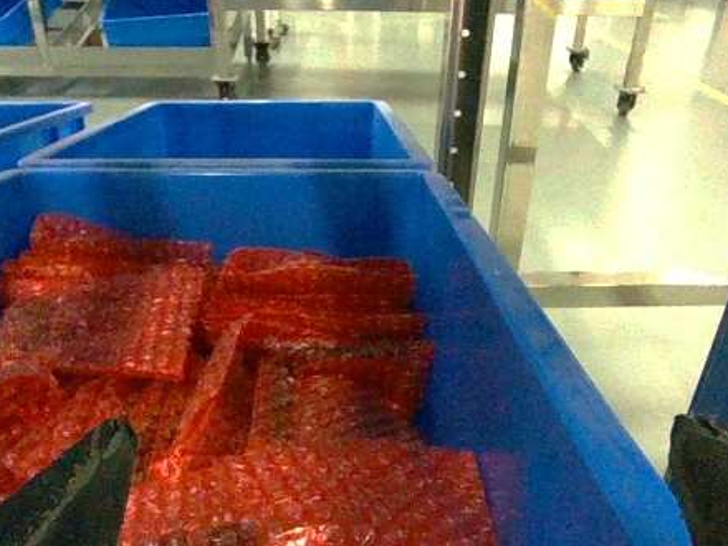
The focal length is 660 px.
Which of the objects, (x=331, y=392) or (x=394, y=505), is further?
(x=331, y=392)

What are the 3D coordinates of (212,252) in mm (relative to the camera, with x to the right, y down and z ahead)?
(-116, -16, 504)

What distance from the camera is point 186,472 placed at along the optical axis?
28.2 centimetres

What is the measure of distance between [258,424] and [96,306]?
156 mm

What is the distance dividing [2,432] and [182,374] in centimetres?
10.0

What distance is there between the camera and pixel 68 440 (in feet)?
0.997

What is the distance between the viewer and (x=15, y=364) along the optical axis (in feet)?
1.099

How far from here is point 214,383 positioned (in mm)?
352

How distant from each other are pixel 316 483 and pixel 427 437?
16.1 centimetres

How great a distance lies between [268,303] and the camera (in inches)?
17.30

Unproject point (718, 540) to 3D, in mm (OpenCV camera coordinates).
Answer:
(48, 36, 90)

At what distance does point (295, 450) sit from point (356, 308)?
17.0cm

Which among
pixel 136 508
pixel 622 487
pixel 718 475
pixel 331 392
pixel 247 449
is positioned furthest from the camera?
pixel 331 392

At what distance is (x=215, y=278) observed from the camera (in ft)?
1.530

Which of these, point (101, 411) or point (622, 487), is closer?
point (622, 487)

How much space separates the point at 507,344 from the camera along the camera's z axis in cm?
26.1

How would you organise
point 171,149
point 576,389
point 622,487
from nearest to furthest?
point 622,487
point 576,389
point 171,149

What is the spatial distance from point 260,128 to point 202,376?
659mm

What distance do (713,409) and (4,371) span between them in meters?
0.320

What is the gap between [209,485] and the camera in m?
0.268

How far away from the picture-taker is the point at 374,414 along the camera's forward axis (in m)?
0.411

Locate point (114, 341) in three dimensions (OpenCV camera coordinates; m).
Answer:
(-0.149, 0.041, 0.390)

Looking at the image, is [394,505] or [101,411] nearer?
[394,505]
